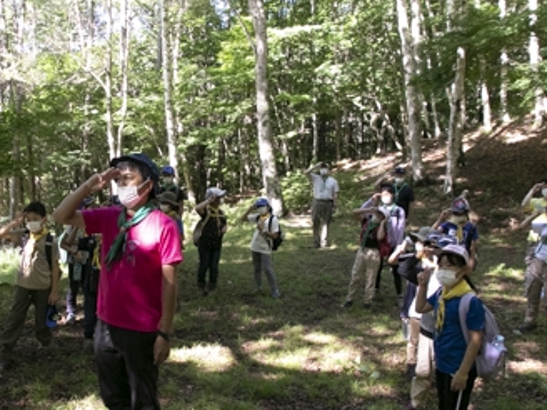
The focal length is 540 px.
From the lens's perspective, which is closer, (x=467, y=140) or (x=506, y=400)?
(x=506, y=400)

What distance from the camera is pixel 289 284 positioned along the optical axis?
9.85m

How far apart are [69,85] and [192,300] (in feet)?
67.1

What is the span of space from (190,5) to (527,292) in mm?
26087

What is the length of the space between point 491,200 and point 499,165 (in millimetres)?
2802

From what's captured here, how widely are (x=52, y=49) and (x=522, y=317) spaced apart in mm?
26666

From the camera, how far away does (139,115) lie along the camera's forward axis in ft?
85.2

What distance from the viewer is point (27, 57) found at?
24.0 metres

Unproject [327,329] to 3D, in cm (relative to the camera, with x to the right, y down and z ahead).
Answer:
(72, 170, 743)

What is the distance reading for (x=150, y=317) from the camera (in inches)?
128

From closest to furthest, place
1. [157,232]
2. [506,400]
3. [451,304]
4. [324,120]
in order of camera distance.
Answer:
[157,232] → [451,304] → [506,400] → [324,120]

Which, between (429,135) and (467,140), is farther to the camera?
(429,135)

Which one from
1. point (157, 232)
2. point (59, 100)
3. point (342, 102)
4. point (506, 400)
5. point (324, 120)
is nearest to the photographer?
point (157, 232)

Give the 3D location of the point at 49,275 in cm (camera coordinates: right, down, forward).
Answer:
(-239, 75, 547)

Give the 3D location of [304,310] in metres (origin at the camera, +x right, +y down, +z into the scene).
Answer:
(0.45, 1.62, 8.30)

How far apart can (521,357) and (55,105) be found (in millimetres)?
20502

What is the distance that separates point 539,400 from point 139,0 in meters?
25.0

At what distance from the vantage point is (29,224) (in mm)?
5425

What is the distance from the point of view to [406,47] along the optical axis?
18326 mm

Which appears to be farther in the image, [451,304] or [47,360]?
[47,360]

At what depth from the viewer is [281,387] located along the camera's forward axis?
5.41 meters

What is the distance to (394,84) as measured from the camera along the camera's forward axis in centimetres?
2597

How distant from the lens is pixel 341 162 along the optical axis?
30.4 m
